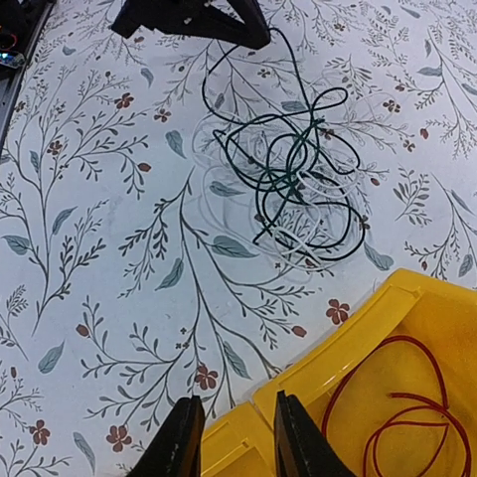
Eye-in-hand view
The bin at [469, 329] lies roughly 14 cm from the fingertips.
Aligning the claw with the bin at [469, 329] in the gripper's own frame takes 13 cm to the right and 2 cm down.
